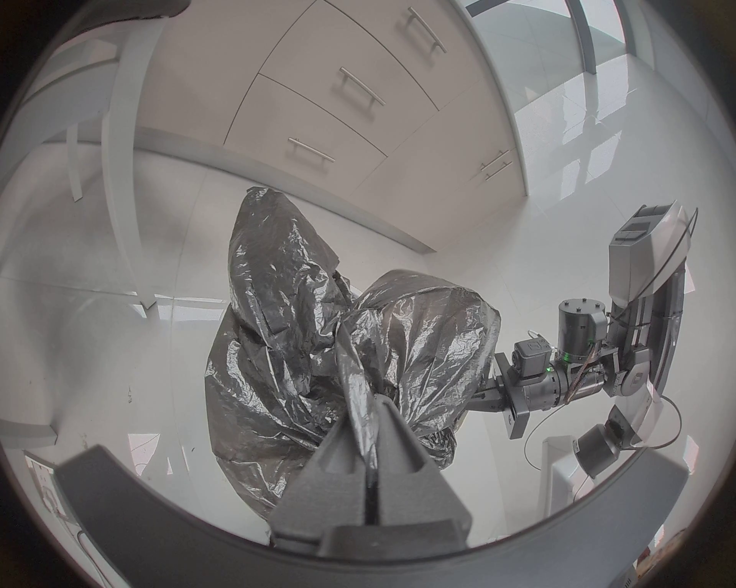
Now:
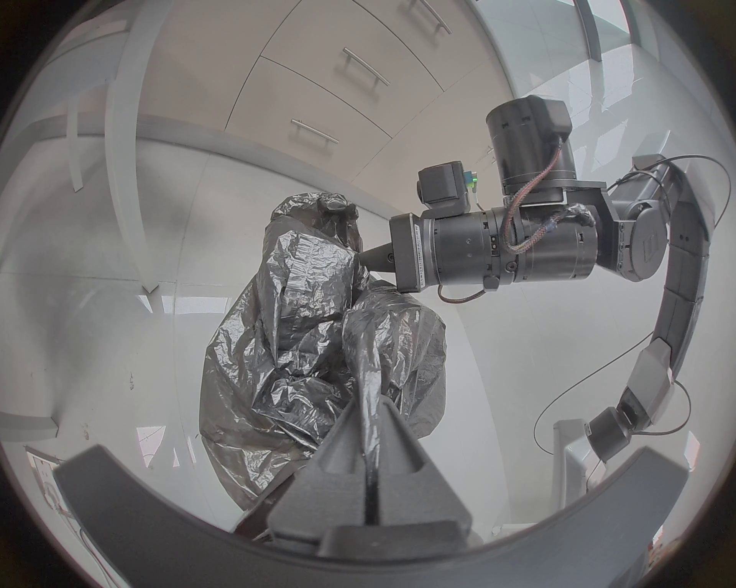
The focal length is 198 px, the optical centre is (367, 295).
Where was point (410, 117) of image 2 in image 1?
[405, 136]
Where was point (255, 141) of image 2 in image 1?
[253, 157]
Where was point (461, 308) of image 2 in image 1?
hidden
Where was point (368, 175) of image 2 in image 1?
[363, 192]
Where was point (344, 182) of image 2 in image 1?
[340, 198]
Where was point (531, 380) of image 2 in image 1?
hidden
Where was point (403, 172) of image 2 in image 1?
[399, 190]
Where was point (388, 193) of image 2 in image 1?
[383, 210]
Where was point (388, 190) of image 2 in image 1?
[383, 206]
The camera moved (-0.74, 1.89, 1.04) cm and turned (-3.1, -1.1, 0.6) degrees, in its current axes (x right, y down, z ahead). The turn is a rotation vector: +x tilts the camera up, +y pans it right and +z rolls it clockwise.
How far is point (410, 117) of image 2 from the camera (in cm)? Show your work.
In image 1: (405, 136)
Lens distortion: too large to triangulate
Depth ≈ 47.7 cm
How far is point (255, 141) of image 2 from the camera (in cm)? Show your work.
In image 1: (253, 157)
Lens distortion: too large to triangulate
Depth ≈ 43.1 cm
